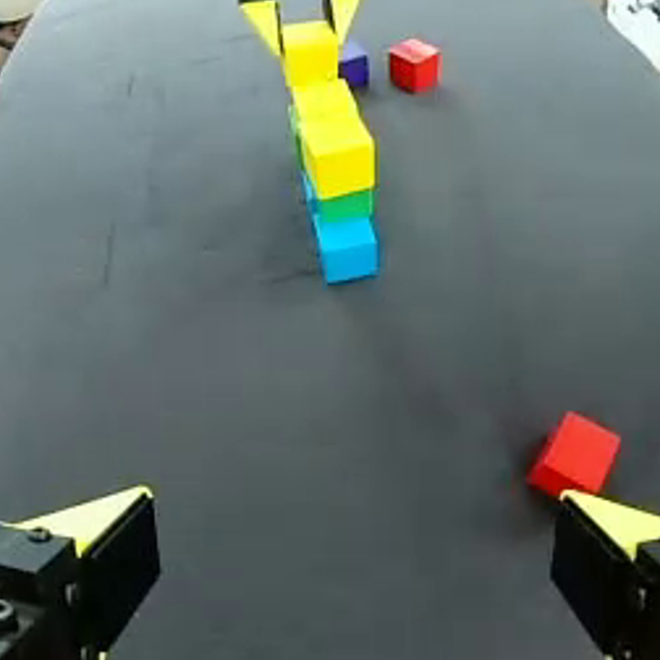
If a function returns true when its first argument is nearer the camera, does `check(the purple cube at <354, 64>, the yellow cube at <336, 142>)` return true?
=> no
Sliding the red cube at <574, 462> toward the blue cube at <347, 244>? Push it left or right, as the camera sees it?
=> left
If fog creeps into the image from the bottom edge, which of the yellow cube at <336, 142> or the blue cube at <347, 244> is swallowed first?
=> the blue cube
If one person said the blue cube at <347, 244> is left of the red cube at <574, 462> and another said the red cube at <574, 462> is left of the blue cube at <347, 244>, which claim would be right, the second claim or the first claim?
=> the first claim
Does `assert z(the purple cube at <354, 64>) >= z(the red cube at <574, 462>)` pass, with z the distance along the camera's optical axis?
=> yes
